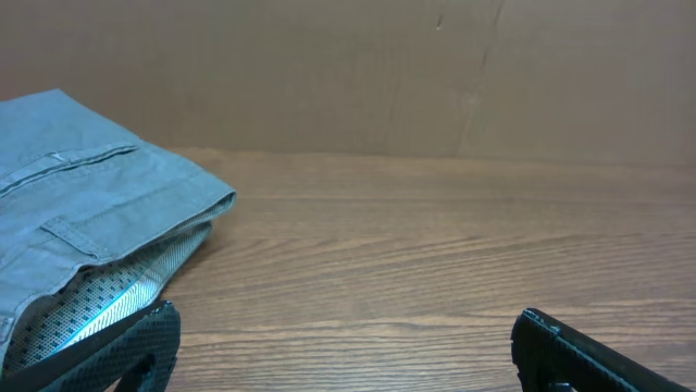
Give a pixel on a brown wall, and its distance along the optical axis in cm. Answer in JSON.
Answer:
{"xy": [348, 77], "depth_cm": 56.6}

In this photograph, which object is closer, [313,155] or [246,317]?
[246,317]

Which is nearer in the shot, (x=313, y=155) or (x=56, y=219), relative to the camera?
(x=56, y=219)

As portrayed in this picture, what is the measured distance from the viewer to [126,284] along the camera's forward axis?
0.256 m

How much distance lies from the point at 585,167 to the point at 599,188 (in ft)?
0.348

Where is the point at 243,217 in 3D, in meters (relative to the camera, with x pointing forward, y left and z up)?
(0.426, 0.128, -0.024)

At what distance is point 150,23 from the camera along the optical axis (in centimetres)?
47.8

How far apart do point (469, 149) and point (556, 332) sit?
2.105 feet

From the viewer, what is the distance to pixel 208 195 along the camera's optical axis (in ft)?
1.067

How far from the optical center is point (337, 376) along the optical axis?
0.265 meters

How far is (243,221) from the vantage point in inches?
16.50

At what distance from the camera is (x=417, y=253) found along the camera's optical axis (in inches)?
16.10

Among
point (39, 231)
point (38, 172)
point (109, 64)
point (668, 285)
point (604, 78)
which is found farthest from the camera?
point (604, 78)

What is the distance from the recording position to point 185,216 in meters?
0.294

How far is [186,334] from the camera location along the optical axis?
27.9cm

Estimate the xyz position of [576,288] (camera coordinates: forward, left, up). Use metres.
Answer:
(0.390, -0.254, -0.101)

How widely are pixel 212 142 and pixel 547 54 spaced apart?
591mm

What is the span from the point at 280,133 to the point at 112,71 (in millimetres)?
252
